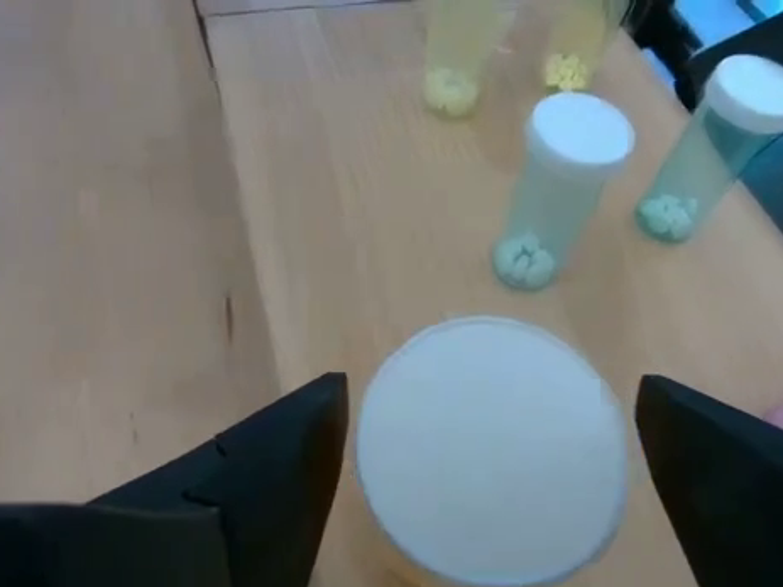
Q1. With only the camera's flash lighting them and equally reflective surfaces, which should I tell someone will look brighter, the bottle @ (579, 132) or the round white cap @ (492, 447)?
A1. The round white cap

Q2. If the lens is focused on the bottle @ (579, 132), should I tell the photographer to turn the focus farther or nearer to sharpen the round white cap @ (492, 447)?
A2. Nearer

